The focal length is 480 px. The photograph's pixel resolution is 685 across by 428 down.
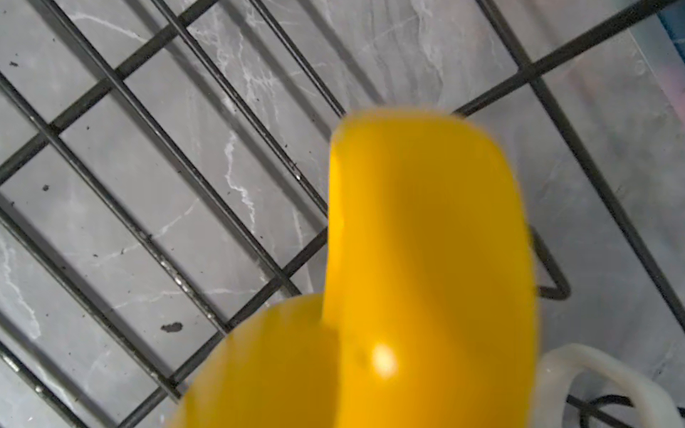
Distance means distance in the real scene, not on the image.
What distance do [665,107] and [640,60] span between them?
2.5 centimetres

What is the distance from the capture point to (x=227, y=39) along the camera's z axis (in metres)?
0.180

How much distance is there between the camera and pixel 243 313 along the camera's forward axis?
0.585 ft

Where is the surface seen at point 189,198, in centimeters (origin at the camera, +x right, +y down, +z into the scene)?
(-5.5, -0.5, 17.5)

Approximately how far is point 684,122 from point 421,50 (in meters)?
0.160

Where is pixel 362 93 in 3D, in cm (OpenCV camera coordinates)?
(0.8, -4.4, 19.4)

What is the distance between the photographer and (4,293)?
6.21 inches

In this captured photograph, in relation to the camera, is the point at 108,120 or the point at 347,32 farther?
the point at 347,32

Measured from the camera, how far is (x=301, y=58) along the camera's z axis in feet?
0.607

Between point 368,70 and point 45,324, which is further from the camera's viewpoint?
point 368,70

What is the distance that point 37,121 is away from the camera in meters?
0.160

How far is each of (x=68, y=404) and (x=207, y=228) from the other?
75 mm

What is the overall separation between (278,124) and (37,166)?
8.4 cm

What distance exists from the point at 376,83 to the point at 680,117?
175mm

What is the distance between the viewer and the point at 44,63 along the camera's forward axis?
0.163 metres

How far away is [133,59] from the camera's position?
0.169 m

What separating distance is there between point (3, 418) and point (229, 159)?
4.46 inches

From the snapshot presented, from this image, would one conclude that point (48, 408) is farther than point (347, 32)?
No

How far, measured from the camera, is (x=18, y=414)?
6.21 inches

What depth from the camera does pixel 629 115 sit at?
23.0 cm

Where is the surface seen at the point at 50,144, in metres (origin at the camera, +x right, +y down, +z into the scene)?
(-0.098, -0.022, 0.162)
